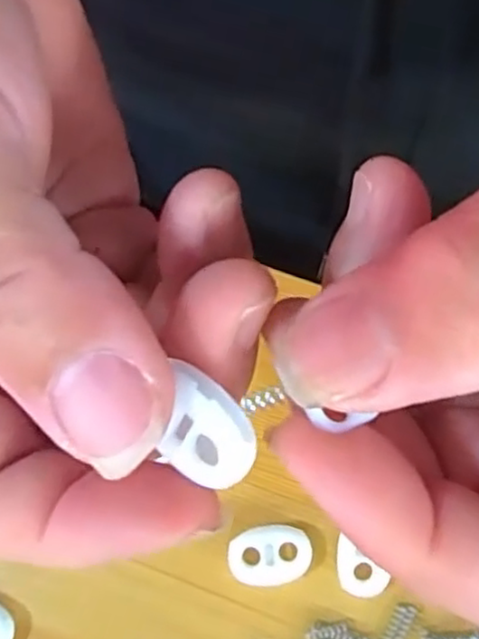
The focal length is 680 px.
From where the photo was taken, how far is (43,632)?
19.2 cm

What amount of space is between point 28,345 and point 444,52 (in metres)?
0.158

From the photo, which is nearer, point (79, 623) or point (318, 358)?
point (318, 358)

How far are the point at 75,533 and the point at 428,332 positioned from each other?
6.0cm

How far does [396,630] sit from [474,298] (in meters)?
0.130

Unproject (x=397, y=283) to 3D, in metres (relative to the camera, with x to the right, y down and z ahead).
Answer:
(0.021, -0.005, 0.092)

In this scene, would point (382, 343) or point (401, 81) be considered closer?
point (382, 343)

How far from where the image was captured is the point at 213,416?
0.100 meters

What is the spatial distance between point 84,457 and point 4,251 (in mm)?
31

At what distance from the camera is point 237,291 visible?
103 millimetres

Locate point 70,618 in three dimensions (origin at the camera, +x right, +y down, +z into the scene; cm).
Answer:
(-4.7, 8.3, 19.2)

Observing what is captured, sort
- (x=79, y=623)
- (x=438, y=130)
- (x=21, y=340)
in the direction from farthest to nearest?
(x=438, y=130) → (x=79, y=623) → (x=21, y=340)

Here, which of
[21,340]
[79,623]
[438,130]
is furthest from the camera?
[438,130]

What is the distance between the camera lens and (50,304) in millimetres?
93

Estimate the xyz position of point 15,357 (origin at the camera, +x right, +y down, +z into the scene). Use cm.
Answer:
(-3.1, 0.5, 9.5)

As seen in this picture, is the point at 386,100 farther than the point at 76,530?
Yes

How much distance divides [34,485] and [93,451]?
1.8 cm

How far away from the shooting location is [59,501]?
4.16 inches

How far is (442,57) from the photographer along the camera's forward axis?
198 mm

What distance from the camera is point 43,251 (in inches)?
3.71

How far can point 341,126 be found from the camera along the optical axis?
215mm

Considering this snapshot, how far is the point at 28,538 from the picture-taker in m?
0.104

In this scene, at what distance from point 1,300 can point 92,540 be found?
3.8cm
